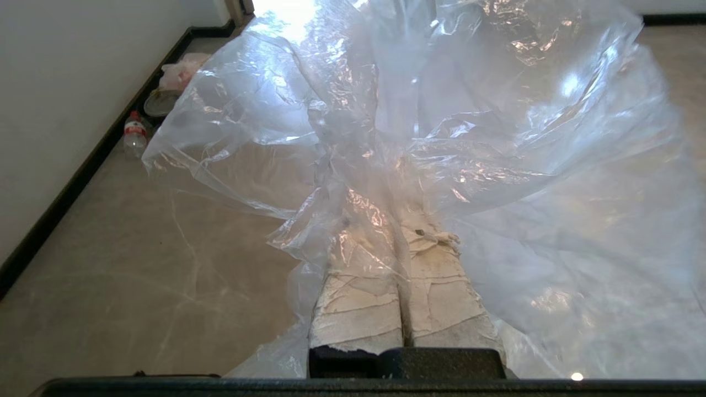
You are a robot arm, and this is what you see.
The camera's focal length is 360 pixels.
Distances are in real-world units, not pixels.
distance from the spot at pixel (134, 348) to the spot at pixel (78, 184) ... 59.2 cm
the spot at pixel (156, 83) observed depth ... 140.6 cm
closer one (the spot at pixel (78, 184), the spot at pixel (27, 311)) ... The spot at pixel (27, 311)
the spot at pixel (162, 34) or the spot at pixel (108, 59) in front ... The spot at pixel (108, 59)
farther target (the spot at pixel (93, 120), the spot at pixel (134, 348)) ... The spot at pixel (93, 120)
